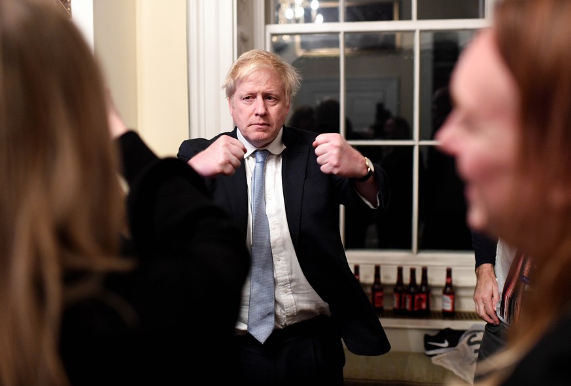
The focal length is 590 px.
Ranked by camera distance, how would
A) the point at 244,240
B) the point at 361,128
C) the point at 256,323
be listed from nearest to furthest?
the point at 244,240, the point at 256,323, the point at 361,128

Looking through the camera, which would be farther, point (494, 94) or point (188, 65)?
point (188, 65)

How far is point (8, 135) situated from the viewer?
1.88 ft

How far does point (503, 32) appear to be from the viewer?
0.51 meters

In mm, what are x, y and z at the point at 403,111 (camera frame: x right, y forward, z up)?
(587, 2936, 404)

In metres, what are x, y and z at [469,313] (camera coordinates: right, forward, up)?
(0.87, 2.79, -0.57)

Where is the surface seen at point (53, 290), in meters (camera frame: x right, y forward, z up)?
(-0.22, 0.56, -0.09)

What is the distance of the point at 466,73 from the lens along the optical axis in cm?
54

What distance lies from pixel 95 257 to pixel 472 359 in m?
2.27

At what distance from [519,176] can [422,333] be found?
2.38m

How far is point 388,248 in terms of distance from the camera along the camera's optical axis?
298 cm

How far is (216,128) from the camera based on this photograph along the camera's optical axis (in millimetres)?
2492

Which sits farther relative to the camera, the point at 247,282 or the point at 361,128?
the point at 361,128

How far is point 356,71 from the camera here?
294cm

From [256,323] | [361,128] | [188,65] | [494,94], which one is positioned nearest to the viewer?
[494,94]

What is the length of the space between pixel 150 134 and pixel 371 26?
120cm

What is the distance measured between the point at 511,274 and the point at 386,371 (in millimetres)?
1171

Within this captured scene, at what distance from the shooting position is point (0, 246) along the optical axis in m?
0.57

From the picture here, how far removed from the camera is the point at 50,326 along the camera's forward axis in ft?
1.84

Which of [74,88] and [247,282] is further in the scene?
[247,282]

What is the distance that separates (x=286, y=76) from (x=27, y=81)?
1.26 metres

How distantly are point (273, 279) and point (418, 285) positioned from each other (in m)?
1.37

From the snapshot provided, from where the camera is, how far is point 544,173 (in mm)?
494
